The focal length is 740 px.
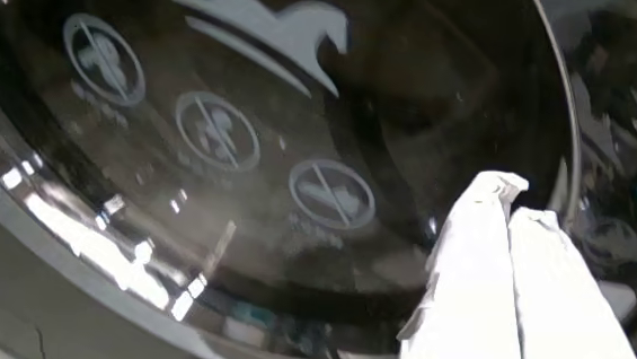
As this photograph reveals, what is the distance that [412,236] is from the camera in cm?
44.1

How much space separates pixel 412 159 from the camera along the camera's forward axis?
1.309 ft

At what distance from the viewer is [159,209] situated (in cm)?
53.5

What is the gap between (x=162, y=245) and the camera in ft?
1.834

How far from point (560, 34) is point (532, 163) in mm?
78

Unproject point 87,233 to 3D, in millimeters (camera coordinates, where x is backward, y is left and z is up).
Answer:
(-558, 164, -40)

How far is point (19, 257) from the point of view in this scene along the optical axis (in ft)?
2.058

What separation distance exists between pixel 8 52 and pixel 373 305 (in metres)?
0.270

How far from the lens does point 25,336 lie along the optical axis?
76.3 centimetres

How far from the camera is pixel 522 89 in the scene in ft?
1.096

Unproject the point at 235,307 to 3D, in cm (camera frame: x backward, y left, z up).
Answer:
(-56.3, 6.2, -9.7)

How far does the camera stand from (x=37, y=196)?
0.546m

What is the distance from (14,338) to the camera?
779 mm

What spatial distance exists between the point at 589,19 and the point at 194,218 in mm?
314

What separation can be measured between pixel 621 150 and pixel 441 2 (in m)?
0.106

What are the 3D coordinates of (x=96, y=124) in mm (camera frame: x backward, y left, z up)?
(-495, 137, 32)
